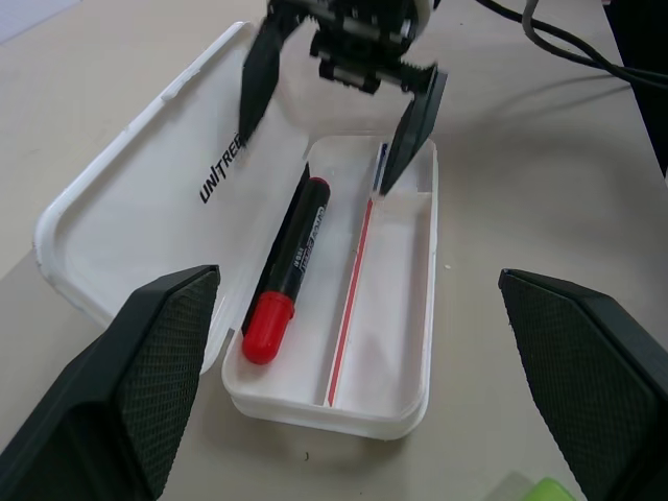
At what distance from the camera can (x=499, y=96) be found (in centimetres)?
32.7

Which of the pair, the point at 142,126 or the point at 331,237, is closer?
the point at 142,126

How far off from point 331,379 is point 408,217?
108 mm

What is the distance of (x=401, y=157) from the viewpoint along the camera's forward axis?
0.658 ft

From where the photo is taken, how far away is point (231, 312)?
0.207 metres

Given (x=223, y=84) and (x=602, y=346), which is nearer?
(x=602, y=346)

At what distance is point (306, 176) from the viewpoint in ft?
0.907

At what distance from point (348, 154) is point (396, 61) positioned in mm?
78

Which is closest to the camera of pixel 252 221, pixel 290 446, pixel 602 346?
pixel 602 346

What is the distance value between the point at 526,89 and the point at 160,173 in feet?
0.975

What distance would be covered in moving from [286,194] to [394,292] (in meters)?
0.104

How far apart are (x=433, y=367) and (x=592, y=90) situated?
278 millimetres

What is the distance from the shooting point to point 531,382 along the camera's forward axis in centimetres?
8.6

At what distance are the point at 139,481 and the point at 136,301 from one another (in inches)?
1.15

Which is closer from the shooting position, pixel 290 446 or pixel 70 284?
pixel 70 284

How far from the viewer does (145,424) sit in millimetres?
63

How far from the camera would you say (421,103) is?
209 millimetres

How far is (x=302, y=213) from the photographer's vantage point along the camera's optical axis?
23.6cm

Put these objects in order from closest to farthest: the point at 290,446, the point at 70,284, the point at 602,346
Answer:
the point at 602,346, the point at 70,284, the point at 290,446

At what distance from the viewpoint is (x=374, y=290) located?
21.7cm

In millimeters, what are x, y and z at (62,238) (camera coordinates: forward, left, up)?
(128, 85, 4)

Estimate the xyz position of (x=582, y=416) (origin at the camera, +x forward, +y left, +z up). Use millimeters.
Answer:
(68, -42, -28)

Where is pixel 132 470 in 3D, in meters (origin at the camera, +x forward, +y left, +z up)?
(0.061, 0.030, -0.033)
